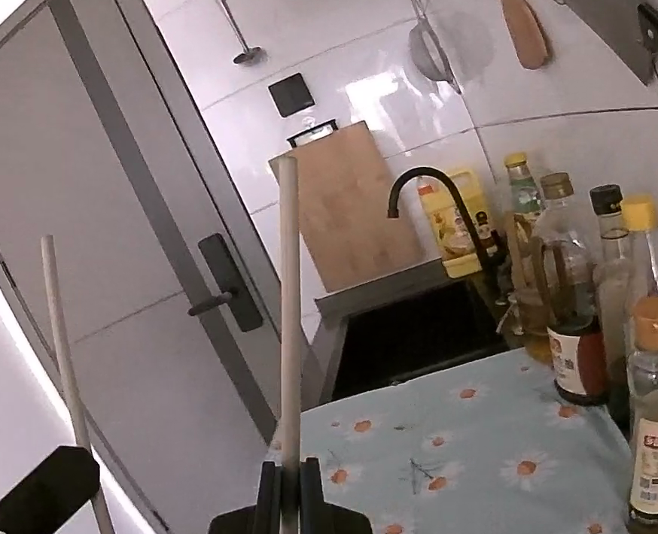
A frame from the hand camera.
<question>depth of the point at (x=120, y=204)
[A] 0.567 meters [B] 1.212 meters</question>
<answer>[B]</answer>
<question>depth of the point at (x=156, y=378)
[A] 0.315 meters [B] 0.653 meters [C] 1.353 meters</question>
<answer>[C]</answer>
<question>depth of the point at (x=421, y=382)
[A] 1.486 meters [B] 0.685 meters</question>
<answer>[B]</answer>
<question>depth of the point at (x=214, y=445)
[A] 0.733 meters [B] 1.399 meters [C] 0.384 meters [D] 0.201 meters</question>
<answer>[B]</answer>
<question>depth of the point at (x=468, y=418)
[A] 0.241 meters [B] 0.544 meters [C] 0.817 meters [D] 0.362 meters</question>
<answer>[B]</answer>
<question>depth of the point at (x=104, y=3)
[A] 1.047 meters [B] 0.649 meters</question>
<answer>[A]</answer>
